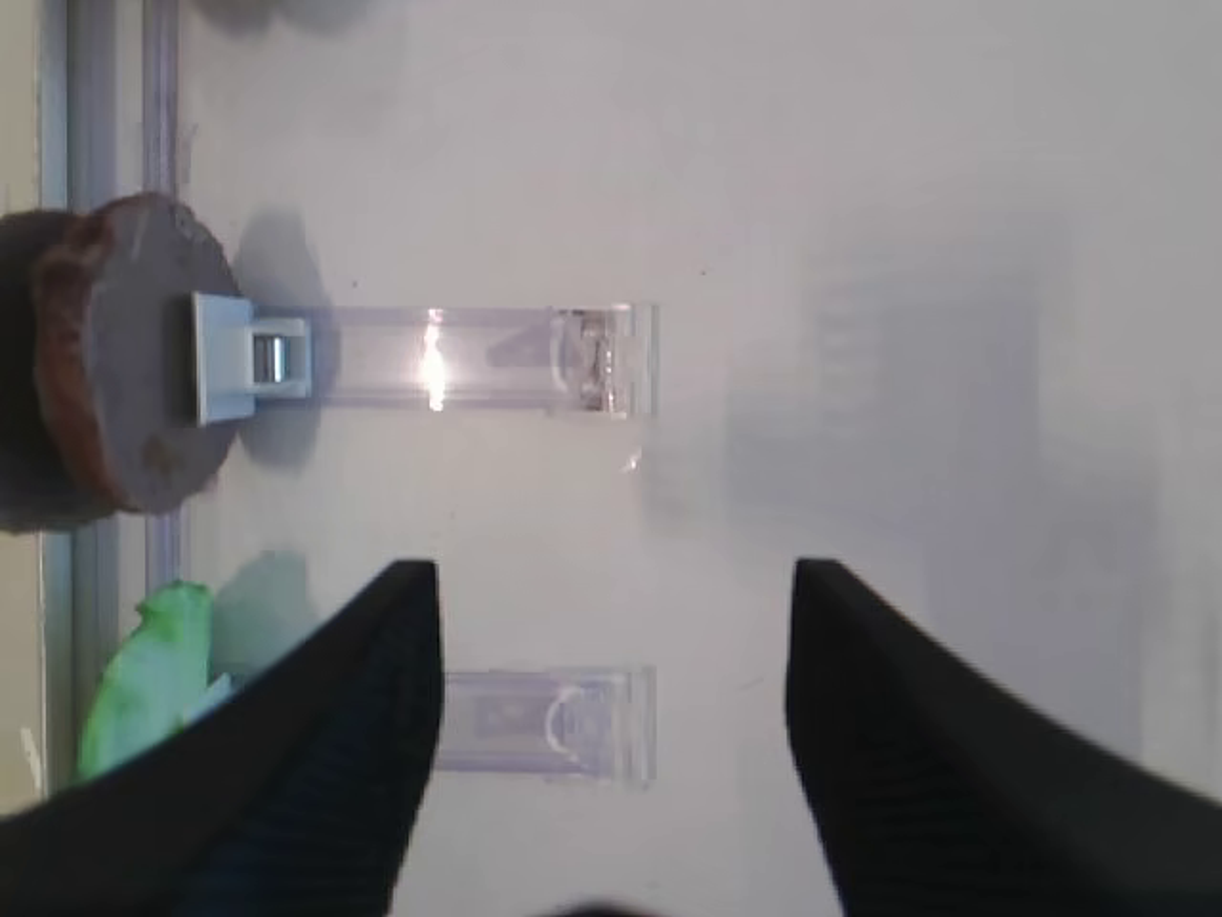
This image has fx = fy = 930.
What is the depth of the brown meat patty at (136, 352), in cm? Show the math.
Actual span: about 8.6 cm
Opposite edges: (136, 195), (136, 511)
Apparent span = 511 - 195 = 316 px
Depth = focal length * actual span / apparent span = 930 * 8.6 / 316 = 25.3 cm
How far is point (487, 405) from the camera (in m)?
0.323
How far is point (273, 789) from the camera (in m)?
0.068
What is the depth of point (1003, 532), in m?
0.317
